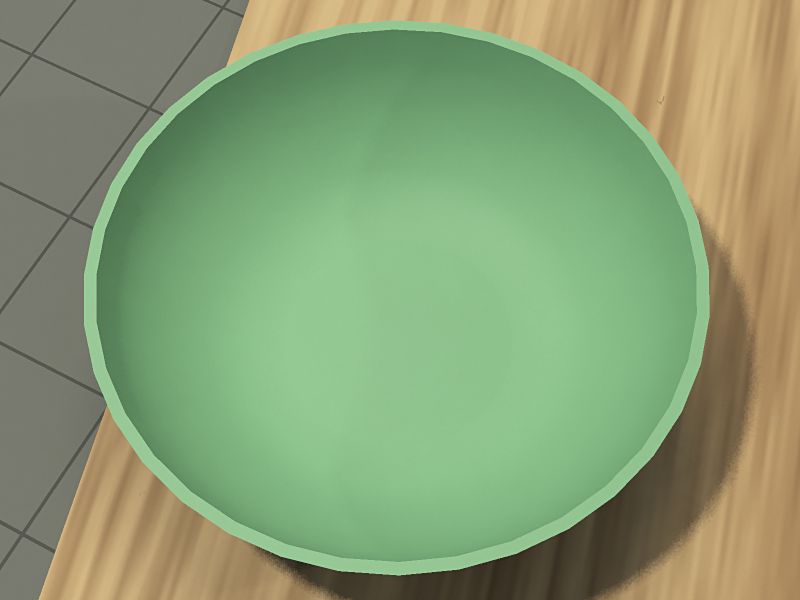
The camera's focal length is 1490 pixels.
Any idea how wide the bowl is?
(A) 148mm
(B) 83mm
A
